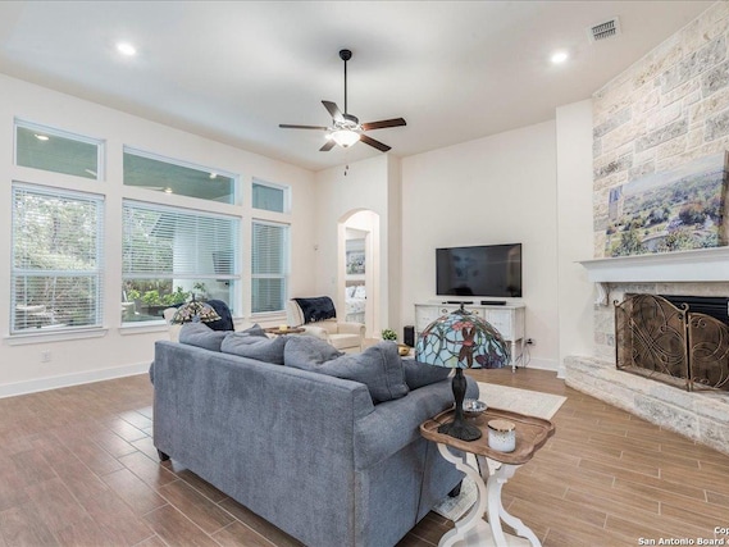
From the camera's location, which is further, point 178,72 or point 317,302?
point 317,302

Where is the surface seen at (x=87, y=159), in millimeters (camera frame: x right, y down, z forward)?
(-3407, -1407, 4759)

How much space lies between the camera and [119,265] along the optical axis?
492 cm

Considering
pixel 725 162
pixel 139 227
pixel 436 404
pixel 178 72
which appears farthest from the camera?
pixel 139 227

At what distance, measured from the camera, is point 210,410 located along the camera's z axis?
2.13 m

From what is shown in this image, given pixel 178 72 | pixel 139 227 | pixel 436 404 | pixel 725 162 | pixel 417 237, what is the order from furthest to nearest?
pixel 417 237 > pixel 139 227 > pixel 178 72 > pixel 725 162 > pixel 436 404

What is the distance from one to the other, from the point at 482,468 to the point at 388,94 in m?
3.92

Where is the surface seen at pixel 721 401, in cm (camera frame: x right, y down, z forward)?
(266, 95, 271)

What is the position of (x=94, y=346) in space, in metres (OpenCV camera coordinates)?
(-3.29, 0.89, 4.70)

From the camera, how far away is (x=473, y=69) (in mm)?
3775

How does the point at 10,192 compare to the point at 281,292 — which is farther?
the point at 281,292

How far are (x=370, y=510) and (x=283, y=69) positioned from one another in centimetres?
388

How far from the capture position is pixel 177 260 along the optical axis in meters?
5.61

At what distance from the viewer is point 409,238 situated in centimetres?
646

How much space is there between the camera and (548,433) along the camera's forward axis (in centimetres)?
157

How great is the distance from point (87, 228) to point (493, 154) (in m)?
5.52

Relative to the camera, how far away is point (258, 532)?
1.86 meters

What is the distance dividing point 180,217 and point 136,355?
2022mm

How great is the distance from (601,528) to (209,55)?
4585 mm

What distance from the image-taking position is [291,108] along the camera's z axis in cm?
467

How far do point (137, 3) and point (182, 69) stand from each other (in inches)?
36.1

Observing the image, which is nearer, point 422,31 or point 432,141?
point 422,31

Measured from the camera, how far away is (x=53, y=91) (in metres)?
4.41
